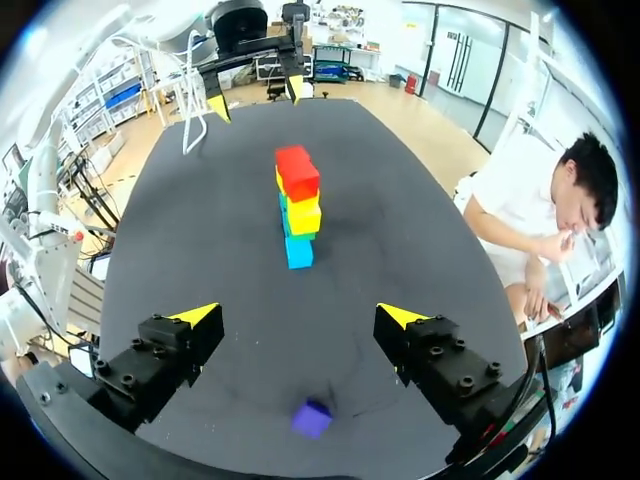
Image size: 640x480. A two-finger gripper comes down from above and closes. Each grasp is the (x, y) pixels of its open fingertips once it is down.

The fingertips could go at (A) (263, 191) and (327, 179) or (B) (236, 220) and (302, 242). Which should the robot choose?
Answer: A

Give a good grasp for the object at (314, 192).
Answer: [[273, 195], [325, 189]]

